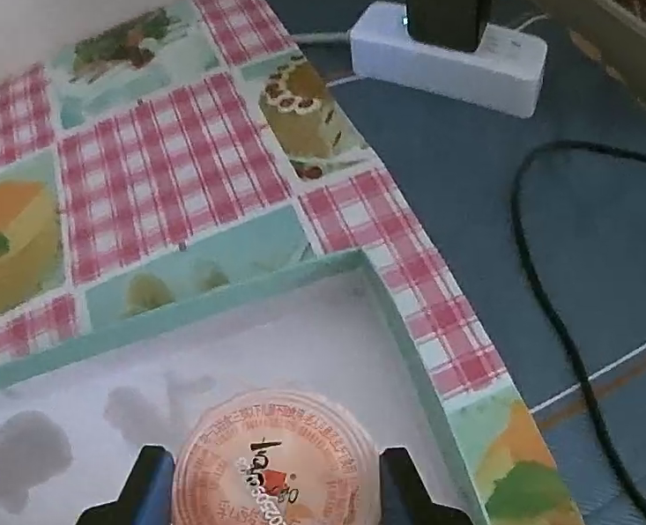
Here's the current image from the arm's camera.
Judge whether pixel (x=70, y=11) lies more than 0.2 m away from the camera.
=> yep
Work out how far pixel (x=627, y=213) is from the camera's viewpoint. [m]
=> It's roughly 0.250 m from the lens.
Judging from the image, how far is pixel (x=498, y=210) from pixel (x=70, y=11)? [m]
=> 0.353 m or so.
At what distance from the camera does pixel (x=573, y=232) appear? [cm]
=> About 24.7 cm from the camera.
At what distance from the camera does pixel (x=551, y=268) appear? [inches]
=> The depth is 9.3 in.
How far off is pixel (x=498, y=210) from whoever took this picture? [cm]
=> 25.8 cm, roughly.
